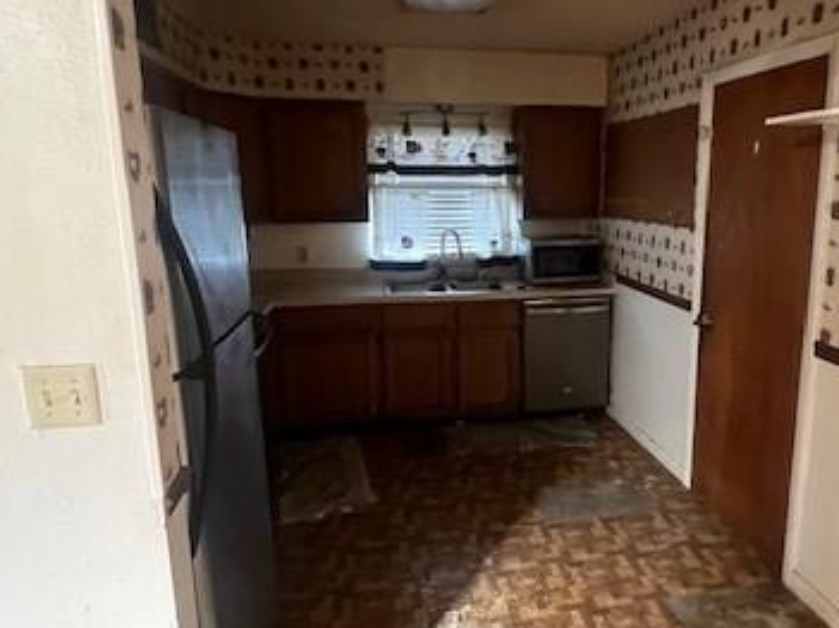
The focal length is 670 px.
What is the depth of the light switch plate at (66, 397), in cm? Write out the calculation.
Endpoints: (23, 397), (101, 397)
Real size ~ 13.4 cm
Size in the image = 101 - 23 = 78 px
Distance = focal length * real size / size in the image = 670 * 13.4 / 78 = 115.1 cm
